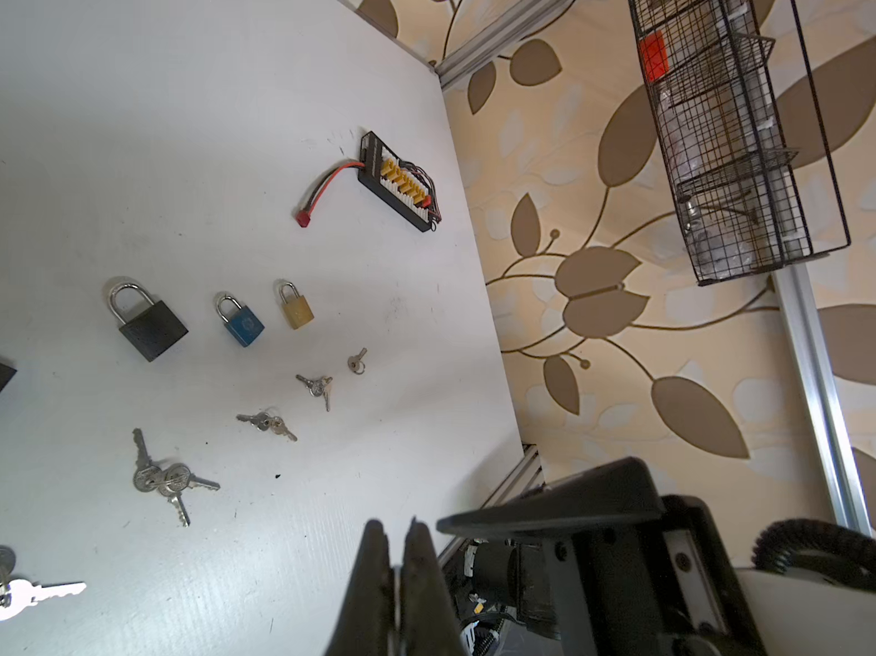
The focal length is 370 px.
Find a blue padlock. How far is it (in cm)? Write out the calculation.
Location: (242, 323)
Opposite edges: (219, 296), (255, 338)
Apparent size = √((255 − 219)² + (338 − 296)²) = 55 px
True size ≈ 4.4 cm
Distance = focal length × true size ÷ apparent size = 370 × 4.4 ÷ 55 = 29.6 cm
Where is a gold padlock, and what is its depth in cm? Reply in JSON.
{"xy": [298, 311], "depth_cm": 35.8}
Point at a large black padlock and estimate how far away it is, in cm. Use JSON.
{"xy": [153, 329], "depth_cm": 26.0}
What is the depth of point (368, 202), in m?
0.483
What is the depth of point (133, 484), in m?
0.243
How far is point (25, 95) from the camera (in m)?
0.237
